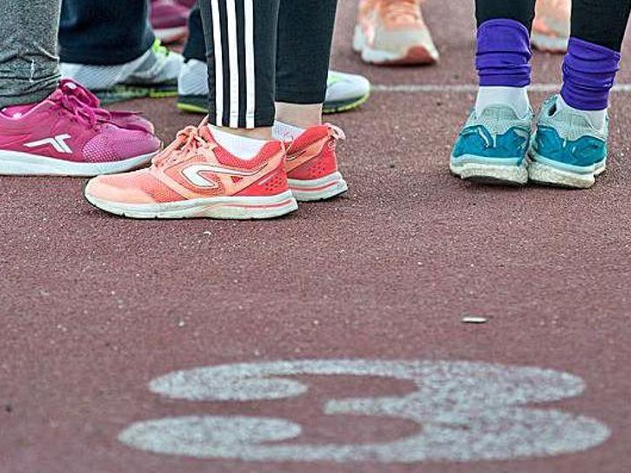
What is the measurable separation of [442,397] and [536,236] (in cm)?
162

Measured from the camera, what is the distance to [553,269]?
17.4 feet

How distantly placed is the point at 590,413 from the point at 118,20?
418 cm

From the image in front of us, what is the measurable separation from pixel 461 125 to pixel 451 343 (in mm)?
3210

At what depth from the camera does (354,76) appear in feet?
27.1

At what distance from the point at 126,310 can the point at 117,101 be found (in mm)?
3528

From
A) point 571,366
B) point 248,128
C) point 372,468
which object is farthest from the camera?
point 248,128

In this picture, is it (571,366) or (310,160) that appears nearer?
(571,366)

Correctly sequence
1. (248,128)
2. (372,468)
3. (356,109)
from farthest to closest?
1. (356,109)
2. (248,128)
3. (372,468)

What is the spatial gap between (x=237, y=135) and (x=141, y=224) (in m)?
0.27

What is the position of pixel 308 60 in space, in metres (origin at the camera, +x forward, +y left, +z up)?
(6.13, 0.01, 0.36)

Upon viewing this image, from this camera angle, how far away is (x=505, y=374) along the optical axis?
4338mm

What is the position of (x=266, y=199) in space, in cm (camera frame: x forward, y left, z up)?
(597, 10, 7)

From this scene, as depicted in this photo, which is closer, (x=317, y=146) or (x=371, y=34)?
(x=317, y=146)

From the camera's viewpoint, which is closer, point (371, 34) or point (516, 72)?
point (516, 72)

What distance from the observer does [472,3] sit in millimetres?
10847

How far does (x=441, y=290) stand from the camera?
5.10m

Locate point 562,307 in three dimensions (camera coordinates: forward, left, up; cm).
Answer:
(490, -41, -12)

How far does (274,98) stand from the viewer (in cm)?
589

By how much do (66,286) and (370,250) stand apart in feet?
2.22

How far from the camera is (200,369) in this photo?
4390 millimetres

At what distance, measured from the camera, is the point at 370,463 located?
12.2 feet

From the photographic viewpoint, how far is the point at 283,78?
6.20m
